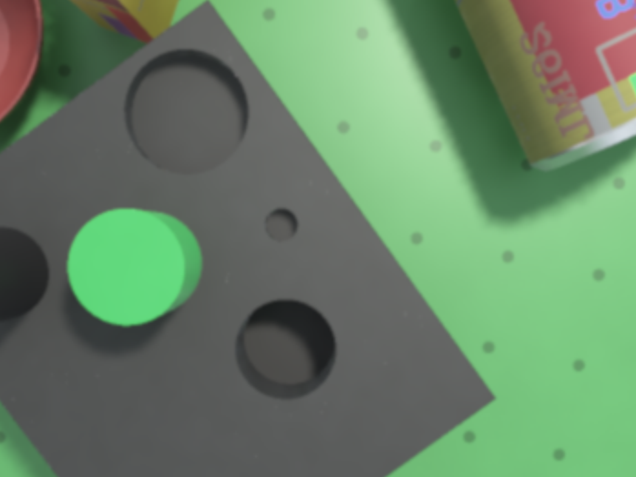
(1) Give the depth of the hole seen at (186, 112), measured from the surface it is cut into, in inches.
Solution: 0.4 in
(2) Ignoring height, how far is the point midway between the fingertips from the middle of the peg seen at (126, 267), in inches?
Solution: 2.8 in
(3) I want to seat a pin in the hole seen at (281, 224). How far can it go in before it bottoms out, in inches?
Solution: 0.2 in
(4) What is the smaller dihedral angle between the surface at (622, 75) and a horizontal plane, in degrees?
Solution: 14°
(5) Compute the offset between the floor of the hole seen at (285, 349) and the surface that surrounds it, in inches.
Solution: 1.1 in
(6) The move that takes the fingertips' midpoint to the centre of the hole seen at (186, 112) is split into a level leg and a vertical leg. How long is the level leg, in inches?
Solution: 4.0 in
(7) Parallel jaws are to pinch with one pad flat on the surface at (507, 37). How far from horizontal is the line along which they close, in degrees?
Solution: 29°
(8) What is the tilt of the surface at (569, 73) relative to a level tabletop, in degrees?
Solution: 37°
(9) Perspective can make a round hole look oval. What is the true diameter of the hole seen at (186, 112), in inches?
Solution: 1.6 in
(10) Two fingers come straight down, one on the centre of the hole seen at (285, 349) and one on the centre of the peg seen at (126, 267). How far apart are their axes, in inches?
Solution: 2.1 in
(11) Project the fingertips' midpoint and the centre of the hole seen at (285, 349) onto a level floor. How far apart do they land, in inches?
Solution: 0.7 in
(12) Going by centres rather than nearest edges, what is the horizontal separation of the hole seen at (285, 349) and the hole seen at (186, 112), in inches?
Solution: 3.4 in
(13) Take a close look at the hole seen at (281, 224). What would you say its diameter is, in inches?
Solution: 0.4 in
